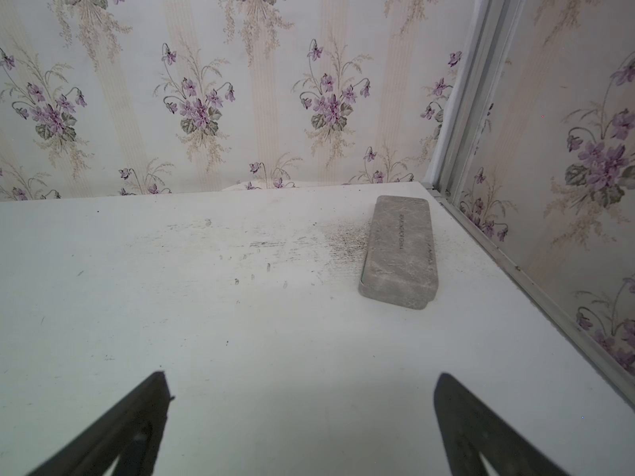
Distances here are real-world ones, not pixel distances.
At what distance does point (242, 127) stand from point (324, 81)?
15.6cm

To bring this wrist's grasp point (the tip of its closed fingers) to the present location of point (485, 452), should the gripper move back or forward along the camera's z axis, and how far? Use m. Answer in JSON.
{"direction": "back", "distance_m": 0.022}

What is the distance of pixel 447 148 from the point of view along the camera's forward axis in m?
0.529

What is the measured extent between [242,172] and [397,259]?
33.8 centimetres

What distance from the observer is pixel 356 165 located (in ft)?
1.737

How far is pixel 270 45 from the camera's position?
40.2 cm

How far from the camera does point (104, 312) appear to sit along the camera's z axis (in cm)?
24.8

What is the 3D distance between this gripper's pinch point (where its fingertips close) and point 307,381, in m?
0.127

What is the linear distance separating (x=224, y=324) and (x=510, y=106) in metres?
0.462

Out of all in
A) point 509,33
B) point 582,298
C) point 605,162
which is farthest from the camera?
point 509,33

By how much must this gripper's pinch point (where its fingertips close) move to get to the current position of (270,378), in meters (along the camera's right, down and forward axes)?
(-0.030, 0.054, 0.115)

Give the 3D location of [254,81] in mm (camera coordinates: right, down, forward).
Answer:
(-103, -236, 423)

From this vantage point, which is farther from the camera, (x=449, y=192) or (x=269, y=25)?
(x=449, y=192)

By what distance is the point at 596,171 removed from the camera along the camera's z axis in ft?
0.991

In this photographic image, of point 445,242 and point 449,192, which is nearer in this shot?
point 445,242

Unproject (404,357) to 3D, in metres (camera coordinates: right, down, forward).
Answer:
(0.071, 0.093, 0.231)

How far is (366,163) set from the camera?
53.0 centimetres

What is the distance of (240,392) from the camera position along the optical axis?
0.656ft

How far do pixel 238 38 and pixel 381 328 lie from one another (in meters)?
0.421

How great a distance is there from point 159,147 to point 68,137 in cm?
14.7

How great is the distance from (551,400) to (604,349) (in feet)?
0.465

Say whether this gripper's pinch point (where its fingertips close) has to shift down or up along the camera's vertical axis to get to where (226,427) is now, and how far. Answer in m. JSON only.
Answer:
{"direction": "down", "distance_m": 0.073}

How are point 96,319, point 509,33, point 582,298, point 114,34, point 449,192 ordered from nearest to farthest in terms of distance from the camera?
point 96,319
point 582,298
point 114,34
point 509,33
point 449,192

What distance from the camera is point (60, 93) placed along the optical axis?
38.4 cm

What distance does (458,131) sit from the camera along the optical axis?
19.58 inches

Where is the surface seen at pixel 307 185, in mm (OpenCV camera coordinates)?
(-22, -97, 529)
